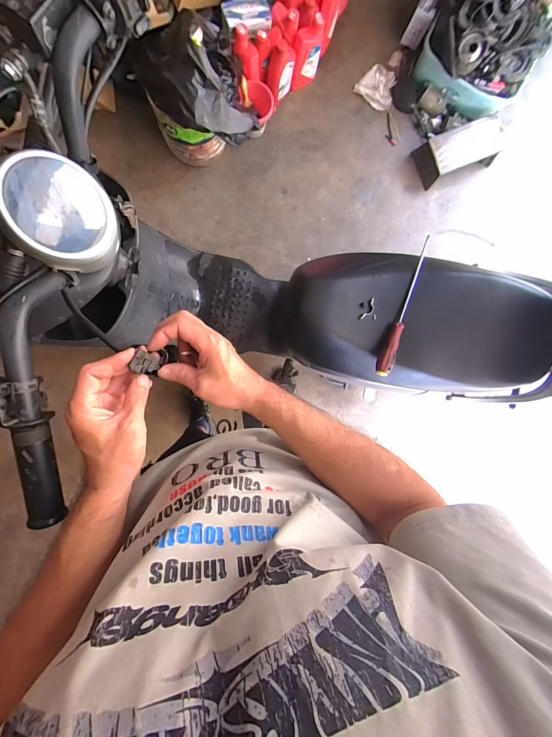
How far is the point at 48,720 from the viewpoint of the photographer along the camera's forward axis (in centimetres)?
16.5

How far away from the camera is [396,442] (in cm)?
170.4

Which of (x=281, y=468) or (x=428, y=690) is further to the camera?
(x=281, y=468)

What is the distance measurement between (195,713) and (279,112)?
6.224ft

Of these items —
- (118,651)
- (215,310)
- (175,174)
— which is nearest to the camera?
(118,651)

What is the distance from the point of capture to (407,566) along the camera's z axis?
24.4cm

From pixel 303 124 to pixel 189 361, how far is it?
161.3 cm

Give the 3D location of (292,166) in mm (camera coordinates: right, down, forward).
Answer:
(80, -955, 1469)

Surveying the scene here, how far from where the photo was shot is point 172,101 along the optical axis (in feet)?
3.366

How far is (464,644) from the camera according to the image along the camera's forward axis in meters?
0.188

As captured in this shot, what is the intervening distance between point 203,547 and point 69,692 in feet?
0.360

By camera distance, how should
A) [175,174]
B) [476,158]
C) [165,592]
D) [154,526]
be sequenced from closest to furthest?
1. [165,592]
2. [154,526]
3. [175,174]
4. [476,158]

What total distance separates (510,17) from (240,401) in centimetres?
192.5

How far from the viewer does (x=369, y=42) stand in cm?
151.8

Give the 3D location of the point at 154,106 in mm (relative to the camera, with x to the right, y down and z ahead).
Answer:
(-443, -952, 1127)

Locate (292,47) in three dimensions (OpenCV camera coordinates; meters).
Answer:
(0.069, -1.303, 1.261)

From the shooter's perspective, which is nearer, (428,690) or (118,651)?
(428,690)

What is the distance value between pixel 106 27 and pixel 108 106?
4.534ft

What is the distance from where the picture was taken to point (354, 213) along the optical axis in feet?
5.050

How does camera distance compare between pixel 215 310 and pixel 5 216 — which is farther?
pixel 215 310

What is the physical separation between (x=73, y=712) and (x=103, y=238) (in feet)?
1.376

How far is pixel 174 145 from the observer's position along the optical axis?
131.5cm

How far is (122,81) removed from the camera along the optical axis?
1.265 metres
